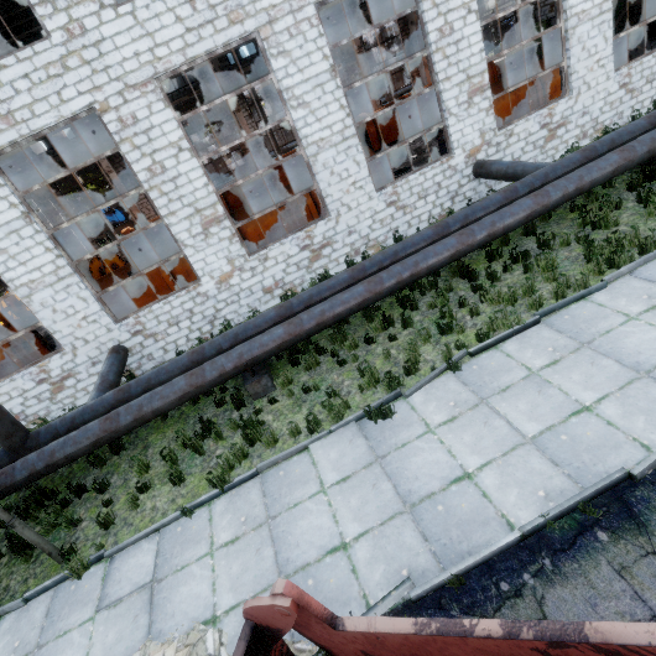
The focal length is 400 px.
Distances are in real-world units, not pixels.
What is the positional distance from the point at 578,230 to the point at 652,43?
63.9ft

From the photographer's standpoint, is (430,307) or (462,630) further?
(430,307)

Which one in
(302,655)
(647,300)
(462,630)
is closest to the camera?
(462,630)

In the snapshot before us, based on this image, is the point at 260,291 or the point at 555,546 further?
the point at 260,291

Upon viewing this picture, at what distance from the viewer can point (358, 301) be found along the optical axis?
8.81 m

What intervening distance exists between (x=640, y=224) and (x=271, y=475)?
9.61 m

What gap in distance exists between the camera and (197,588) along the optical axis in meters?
5.84

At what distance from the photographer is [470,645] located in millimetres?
1771

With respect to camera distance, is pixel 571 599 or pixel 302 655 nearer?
pixel 571 599

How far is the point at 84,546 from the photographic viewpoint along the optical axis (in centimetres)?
738

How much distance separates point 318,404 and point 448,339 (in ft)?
9.86

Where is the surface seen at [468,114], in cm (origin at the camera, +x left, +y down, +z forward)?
(-437, -667, 1240)

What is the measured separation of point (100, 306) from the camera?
1146 centimetres

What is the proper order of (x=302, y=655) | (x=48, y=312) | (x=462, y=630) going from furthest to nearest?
(x=48, y=312) > (x=302, y=655) > (x=462, y=630)

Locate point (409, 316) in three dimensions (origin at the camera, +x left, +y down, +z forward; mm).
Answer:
(-1827, -276, 9039)

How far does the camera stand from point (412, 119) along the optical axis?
2549 centimetres

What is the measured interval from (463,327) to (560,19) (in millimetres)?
11157

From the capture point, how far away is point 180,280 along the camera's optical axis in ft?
47.9

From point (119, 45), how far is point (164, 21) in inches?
47.2

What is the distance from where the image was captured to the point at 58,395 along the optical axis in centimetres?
1212

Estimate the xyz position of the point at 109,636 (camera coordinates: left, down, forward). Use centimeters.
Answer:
(317, 446, 570)

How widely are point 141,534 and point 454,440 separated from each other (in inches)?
221

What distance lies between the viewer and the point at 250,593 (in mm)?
5490
